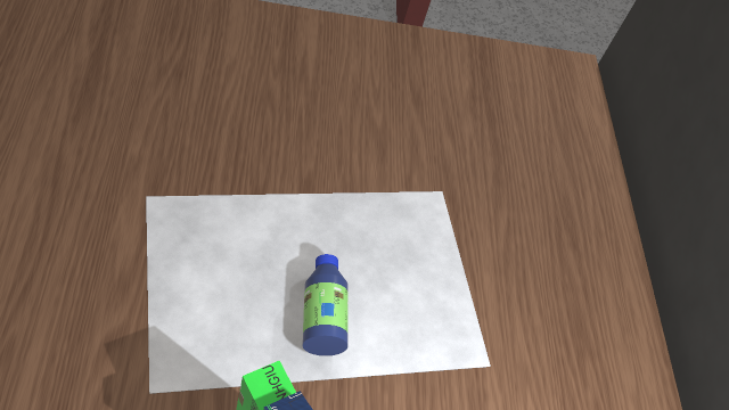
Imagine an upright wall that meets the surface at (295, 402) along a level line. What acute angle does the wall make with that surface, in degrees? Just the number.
73
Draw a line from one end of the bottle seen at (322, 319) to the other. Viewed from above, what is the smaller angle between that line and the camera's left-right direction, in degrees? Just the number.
89
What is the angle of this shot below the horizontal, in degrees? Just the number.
52
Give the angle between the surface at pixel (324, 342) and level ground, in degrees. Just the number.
90
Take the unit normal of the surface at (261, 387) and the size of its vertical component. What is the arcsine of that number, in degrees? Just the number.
90
